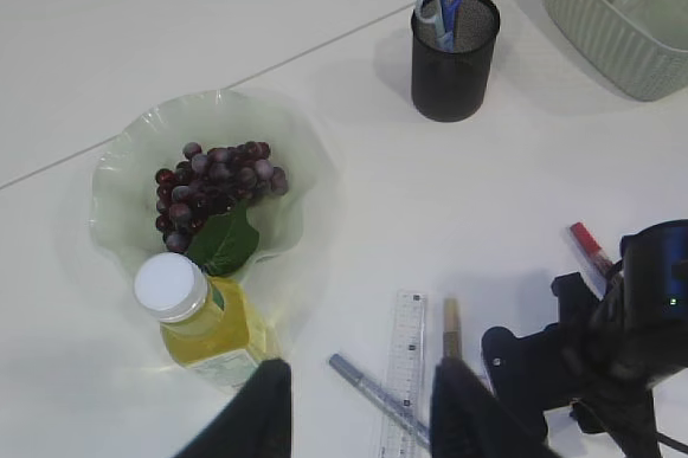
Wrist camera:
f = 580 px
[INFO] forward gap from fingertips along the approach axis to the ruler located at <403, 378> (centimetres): 33.8
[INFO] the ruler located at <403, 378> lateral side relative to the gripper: right
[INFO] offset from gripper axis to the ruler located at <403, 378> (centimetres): right by 4.2, down by 22.1
